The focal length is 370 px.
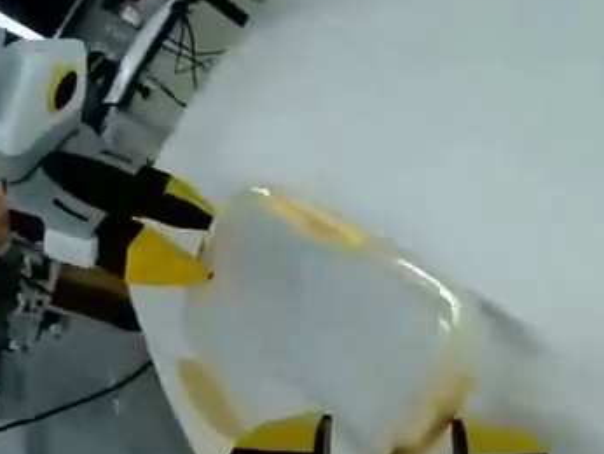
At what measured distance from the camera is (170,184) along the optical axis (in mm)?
236

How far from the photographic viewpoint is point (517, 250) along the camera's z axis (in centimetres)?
16.4

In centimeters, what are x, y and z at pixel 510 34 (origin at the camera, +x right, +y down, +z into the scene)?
(14.3, -14.8, 21.4)

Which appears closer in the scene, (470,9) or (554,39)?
(554,39)

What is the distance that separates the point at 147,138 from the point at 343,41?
85.25 inches

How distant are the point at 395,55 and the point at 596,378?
28.7cm

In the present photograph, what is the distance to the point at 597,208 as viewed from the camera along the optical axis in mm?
139

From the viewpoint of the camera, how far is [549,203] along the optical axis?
0.160 meters

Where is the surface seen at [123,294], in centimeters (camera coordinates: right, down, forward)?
(-113.5, 38.3, 209.2)

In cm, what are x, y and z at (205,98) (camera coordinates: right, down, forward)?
(-17.8, -22.4, 61.2)

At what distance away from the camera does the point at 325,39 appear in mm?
392

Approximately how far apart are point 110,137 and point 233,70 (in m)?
1.631

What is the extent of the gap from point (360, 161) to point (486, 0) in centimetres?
18.2

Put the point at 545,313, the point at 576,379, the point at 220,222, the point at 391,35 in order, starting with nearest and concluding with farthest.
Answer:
the point at 576,379 → the point at 545,313 → the point at 220,222 → the point at 391,35

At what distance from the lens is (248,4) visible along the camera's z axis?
315.2cm

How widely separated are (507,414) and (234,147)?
39.1 cm

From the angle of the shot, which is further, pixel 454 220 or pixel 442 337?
pixel 454 220

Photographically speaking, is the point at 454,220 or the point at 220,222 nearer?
the point at 454,220

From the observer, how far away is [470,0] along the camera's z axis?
25.6cm

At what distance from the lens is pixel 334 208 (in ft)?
0.893

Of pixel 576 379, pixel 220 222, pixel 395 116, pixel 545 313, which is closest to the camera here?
pixel 576 379

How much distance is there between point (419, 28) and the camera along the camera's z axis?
0.935ft

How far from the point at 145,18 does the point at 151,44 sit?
35.4 cm
